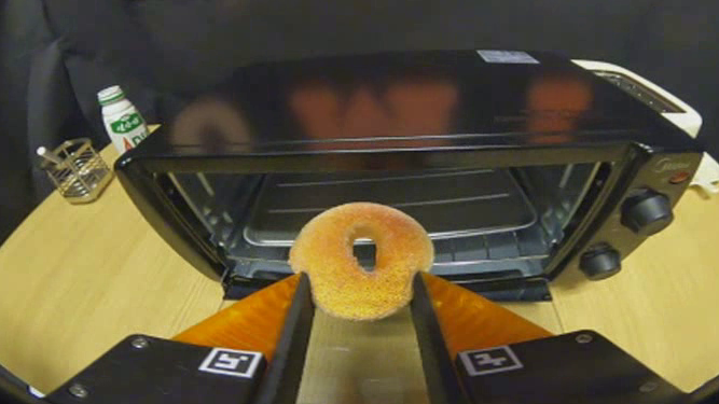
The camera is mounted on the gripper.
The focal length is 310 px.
Prompt: Point to a pale wooden desk. Don't guess: give 'skip' if it isn't shown.
Response: (94, 284)

Prompt: Locate the grey counter and estimate the distance from the camera (cm). Don't guess: give 'skip' if it isn't shown.
Response: skip

Prompt: Check whether the camera can see a pale sofa.
Response: no

Prompt: Which is farther away in this picture, the spot at pixel (325, 379) or the pink cloth at (487, 226)? Don't guess: give 'skip' if it isn't shown.
Response: skip

Prompt: distance from camera to the spot at pixel (391, 294), in cm?
Response: about 14.5 cm

